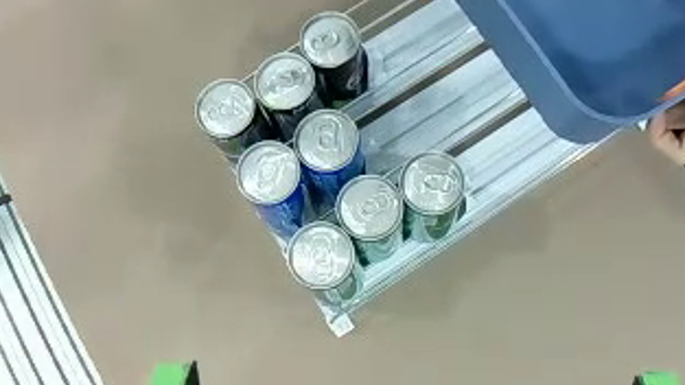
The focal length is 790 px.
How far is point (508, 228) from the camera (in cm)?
74.3
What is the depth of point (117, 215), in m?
0.753
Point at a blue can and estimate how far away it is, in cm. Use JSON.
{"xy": [327, 136], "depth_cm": 62.1}
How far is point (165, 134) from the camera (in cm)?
77.4
